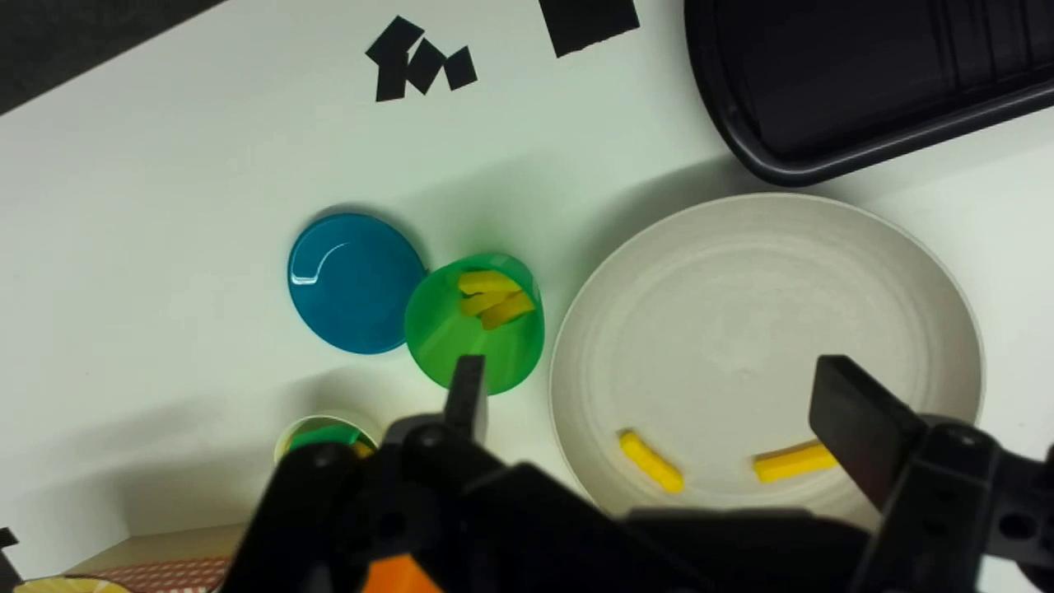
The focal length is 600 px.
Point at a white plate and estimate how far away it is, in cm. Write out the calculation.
Position in the image: (742, 280)
Edge pixels: (556, 344), (983, 370)
Apparent span = sqrt((983 - 556)^2 + (370 - 344)^2) = 428 px
Actual span: about 24.6 cm
Depth = focal length * actual span / apparent span = 600 * 24.6 / 428 = 34.5 cm
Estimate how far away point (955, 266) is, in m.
0.362
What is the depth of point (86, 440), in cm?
48.7
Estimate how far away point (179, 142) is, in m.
0.398
